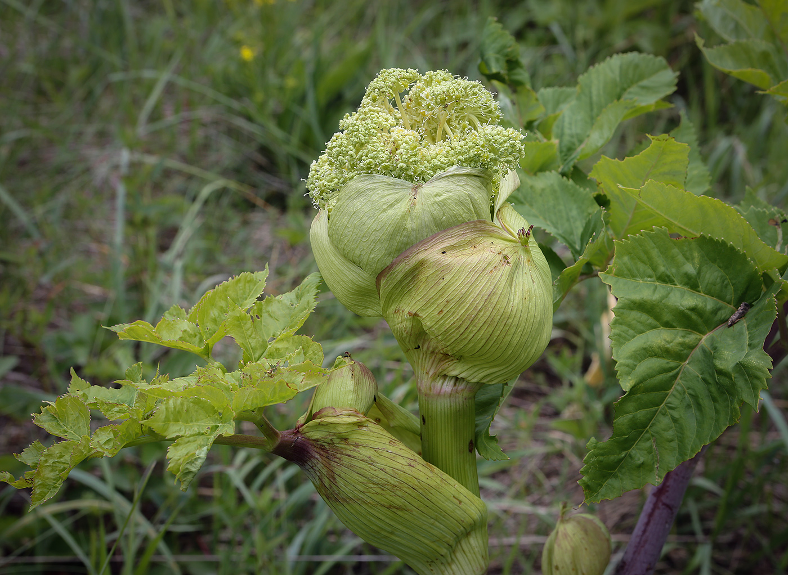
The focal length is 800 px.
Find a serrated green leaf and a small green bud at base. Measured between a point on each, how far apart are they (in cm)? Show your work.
Serrated green leaf: pixel (677, 354), depth ≈ 36.0 cm
Small green bud at base: pixel (345, 387), depth ≈ 36.7 cm
Offset across the image ≈ 15.0 cm
Depth offset = 36.7 - 36.0 = 0.7 cm
Total distance = √(offset across the image² + depth offset²) = √(15.0² + 0.7²) = 15.0 cm
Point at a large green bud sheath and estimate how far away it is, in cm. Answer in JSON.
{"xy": [470, 300], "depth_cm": 33.6}
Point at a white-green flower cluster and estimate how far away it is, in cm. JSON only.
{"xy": [415, 132], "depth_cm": 36.8}
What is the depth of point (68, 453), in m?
0.33
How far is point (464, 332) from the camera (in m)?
0.34
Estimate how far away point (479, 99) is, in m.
0.38
